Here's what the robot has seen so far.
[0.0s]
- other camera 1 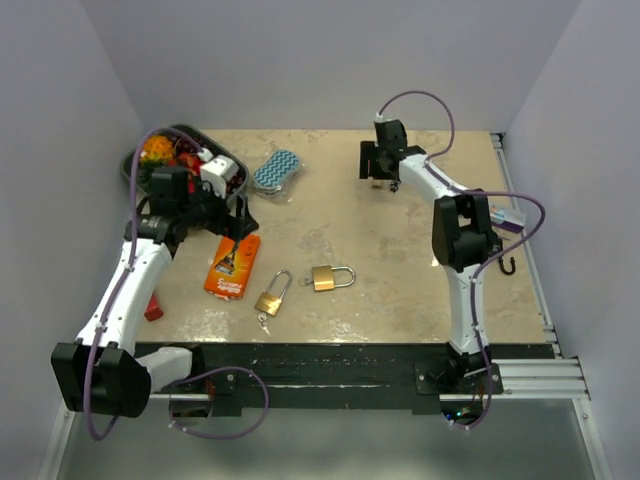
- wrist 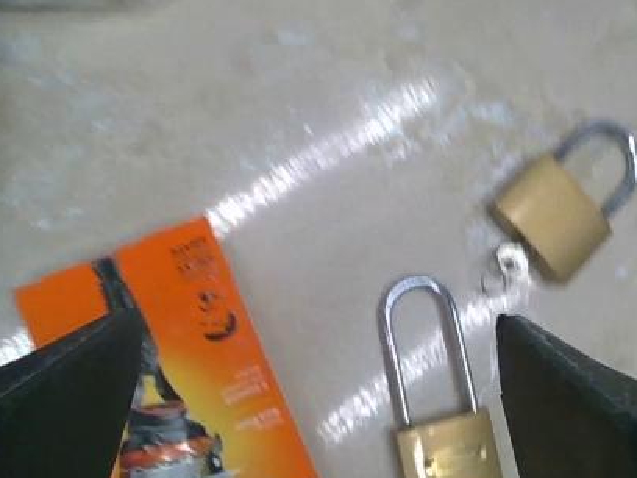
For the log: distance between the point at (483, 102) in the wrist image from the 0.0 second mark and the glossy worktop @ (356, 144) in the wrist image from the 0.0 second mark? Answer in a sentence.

My estimate is 88 mm.

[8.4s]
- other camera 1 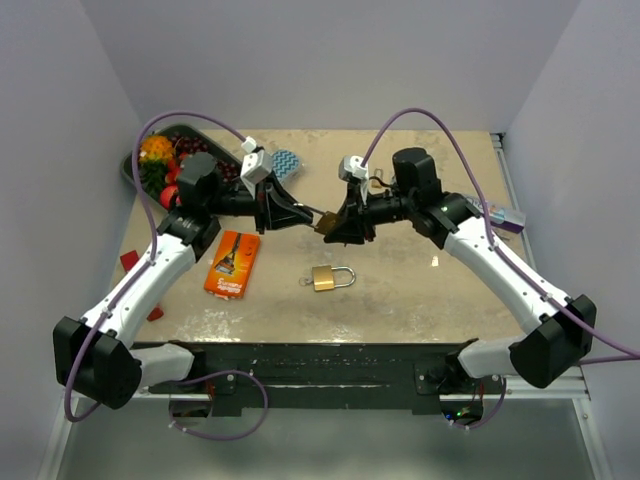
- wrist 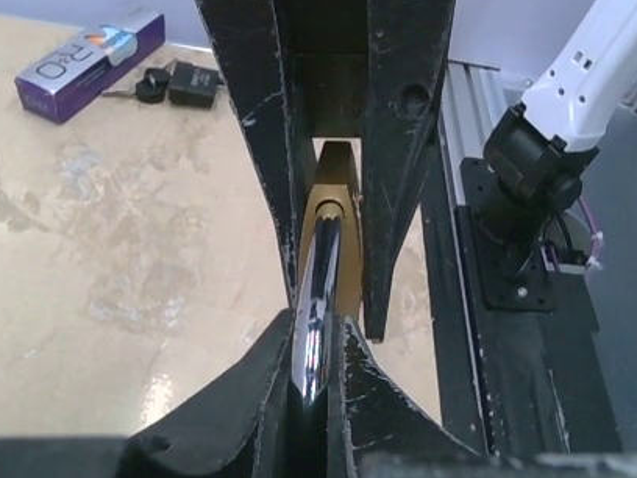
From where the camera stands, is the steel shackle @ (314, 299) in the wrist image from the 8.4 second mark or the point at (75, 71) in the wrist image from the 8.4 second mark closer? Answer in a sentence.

The steel shackle @ (314, 299) in the wrist image from the 8.4 second mark is closer.

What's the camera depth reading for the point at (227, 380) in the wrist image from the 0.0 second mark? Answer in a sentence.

The point at (227, 380) in the wrist image from the 0.0 second mark sits about 312 mm away.

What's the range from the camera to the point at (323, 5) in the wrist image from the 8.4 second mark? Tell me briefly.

Close to 171 mm.

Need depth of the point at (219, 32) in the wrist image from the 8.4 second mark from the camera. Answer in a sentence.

The depth is 161 mm.

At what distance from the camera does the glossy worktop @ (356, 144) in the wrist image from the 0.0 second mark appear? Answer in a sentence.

It's 360 mm away.

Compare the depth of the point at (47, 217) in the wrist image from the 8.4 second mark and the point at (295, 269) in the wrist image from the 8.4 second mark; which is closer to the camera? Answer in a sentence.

Pretty sure it's the point at (295, 269) in the wrist image from the 8.4 second mark.

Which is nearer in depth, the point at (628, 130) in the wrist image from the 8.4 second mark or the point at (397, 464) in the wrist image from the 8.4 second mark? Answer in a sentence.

That's the point at (397, 464) in the wrist image from the 8.4 second mark.

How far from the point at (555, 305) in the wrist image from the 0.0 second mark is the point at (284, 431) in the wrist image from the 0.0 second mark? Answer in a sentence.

I get 183 mm.

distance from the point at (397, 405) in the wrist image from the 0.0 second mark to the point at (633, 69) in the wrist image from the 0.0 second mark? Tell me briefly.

roughly 274 mm

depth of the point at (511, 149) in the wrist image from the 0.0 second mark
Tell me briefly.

About 377 mm from the camera.

